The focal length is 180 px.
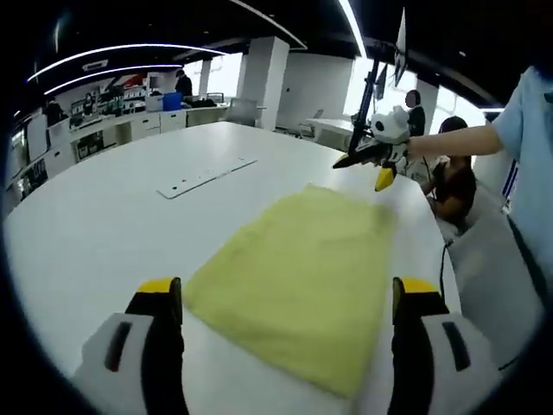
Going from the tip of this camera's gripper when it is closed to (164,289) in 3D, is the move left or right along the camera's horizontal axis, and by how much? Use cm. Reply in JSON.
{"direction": "left", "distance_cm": 6.1}

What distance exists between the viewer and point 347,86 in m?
3.758

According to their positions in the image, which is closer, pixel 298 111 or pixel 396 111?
pixel 396 111

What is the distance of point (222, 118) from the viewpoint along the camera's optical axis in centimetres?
254.0

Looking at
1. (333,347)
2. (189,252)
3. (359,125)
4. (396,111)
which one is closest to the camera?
(333,347)

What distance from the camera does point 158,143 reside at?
0.566m

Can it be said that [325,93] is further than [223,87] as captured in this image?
No

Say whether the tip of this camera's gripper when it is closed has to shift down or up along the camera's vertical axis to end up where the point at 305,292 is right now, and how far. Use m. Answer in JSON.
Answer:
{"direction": "down", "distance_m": 0.051}

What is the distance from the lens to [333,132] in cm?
220.3

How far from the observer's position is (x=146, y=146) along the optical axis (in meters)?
0.537

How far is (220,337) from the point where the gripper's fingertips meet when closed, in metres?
0.097

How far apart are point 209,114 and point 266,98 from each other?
6.302 ft

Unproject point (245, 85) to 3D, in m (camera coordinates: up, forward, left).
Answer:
(2.879, 3.690, 0.947)

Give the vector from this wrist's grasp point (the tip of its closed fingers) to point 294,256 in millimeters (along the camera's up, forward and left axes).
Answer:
(-19, 112, -15)

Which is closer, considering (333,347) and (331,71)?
(333,347)

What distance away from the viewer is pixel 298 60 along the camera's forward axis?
12.712 feet

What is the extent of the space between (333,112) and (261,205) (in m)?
4.725

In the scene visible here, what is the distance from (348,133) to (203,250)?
210.9cm

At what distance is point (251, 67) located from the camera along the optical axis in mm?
3427

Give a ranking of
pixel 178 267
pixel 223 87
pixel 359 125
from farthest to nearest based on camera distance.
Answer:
pixel 223 87 > pixel 359 125 > pixel 178 267

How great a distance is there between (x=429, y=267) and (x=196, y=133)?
0.948 meters

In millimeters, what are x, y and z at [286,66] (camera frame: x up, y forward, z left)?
(3853, 4057, -45)

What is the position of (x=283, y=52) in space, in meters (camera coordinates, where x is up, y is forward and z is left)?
(3.739, 3.361, 0.024)

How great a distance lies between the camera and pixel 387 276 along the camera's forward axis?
223 mm

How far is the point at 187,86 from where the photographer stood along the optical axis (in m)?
3.103

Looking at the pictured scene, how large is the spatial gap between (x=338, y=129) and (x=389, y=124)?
6.205 ft

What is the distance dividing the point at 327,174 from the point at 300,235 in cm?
30.1
